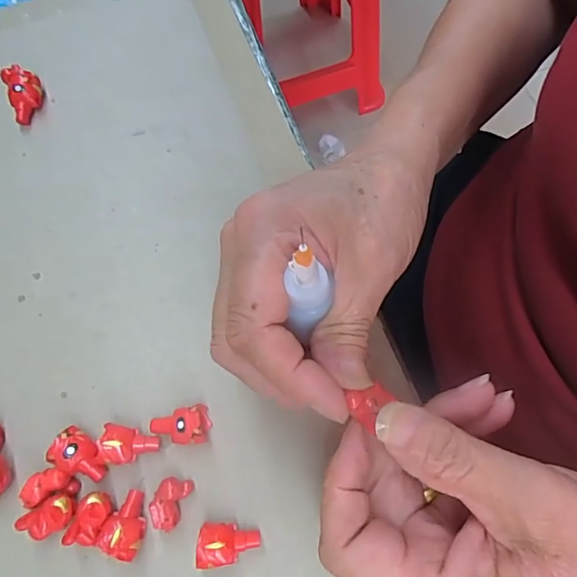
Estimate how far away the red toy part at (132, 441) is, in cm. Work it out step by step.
Opposite edges: (98, 439), (158, 451)
Physical span ≈ 2.7 cm
Span in pixels = √((158 - 98)² + (451 - 439)²) = 61 px
Focal length ≈ 480 px
Distance = focal length · physical span / span in pixels = 480 · 2.7 / 61 = 21.2 cm
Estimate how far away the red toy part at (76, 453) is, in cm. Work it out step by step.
Opposite edges: (53, 440), (106, 473)
Physical span ≈ 2.7 cm
Span in pixels = √((106 - 53)² + (473 - 440)²) = 62 px
Distance = focal length · physical span / span in pixels = 480 · 2.7 / 62 = 20.9 cm
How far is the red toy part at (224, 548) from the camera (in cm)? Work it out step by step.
Opposite edges: (196, 545), (261, 545)
Physical span ≈ 2.7 cm
Span in pixels = 261 - 196 = 65 px
Distance = focal length · physical span / span in pixels = 480 · 2.7 / 65 = 19.9 cm
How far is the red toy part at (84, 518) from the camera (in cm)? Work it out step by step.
Opposite edges: (102, 491), (71, 545)
Physical span ≈ 2.6 cm
Span in pixels = √((102 - 71)² + (545 - 491)²) = 62 px
Distance = focal length · physical span / span in pixels = 480 · 2.6 / 62 = 20.1 cm
